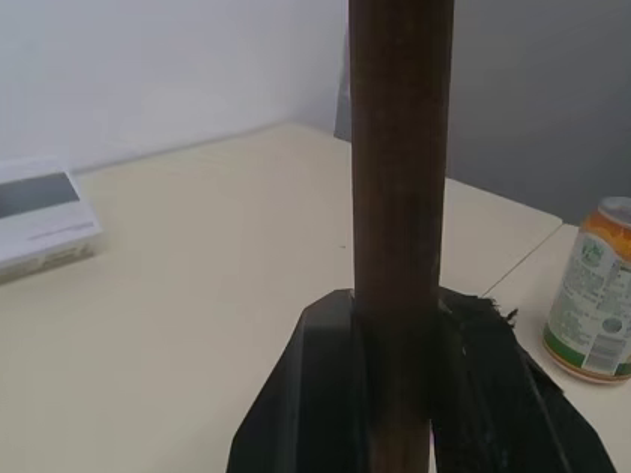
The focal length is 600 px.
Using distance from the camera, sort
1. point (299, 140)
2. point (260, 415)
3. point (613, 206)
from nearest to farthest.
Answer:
point (260, 415), point (613, 206), point (299, 140)

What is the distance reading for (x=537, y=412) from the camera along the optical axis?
0.065 metres

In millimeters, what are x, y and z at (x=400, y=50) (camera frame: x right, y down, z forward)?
(10, -22, 72)

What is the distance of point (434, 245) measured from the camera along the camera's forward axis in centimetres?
8.0

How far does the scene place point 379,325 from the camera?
8.2 centimetres

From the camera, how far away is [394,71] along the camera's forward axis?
0.072 metres

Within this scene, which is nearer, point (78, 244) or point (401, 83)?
point (401, 83)

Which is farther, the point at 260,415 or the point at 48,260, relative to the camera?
the point at 48,260

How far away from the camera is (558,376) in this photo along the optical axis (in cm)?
37.3

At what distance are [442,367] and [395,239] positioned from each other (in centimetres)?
1.9

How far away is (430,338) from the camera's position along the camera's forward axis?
0.083m

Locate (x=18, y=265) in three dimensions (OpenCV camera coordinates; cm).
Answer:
(-20.2, 2.0, 40.6)

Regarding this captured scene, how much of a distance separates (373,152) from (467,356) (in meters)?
0.028

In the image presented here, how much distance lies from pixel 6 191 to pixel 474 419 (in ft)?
1.457

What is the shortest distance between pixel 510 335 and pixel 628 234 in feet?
0.918

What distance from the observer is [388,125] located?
2.91 inches

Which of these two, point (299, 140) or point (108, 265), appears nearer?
point (108, 265)

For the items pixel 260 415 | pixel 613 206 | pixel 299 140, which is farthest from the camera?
pixel 299 140

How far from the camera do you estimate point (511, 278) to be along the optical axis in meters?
0.489

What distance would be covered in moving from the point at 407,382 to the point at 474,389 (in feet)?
0.056

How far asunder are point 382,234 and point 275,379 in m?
0.023

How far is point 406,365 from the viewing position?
0.272 ft

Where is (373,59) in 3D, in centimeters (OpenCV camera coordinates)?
(0.7, -2.2, 7.3)
